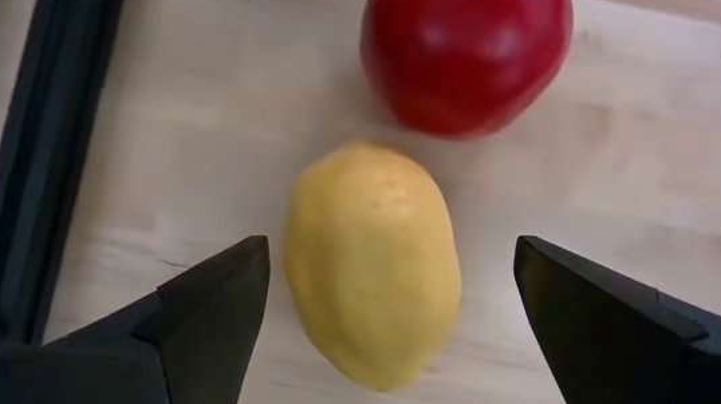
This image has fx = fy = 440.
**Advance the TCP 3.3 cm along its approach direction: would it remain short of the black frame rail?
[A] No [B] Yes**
B

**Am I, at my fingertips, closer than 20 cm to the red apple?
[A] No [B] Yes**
B

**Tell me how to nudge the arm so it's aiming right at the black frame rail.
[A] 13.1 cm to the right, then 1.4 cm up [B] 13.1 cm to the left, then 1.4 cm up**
B

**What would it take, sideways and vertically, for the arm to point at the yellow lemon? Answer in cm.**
0.6 cm to the left, then 0.9 cm down.

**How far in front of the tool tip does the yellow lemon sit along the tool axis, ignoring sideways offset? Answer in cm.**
1.5 cm.

